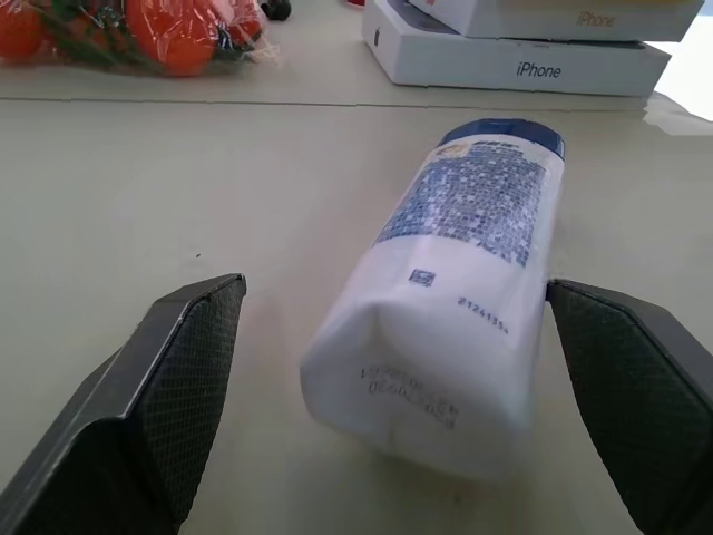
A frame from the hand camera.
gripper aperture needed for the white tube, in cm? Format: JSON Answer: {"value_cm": 3.6}
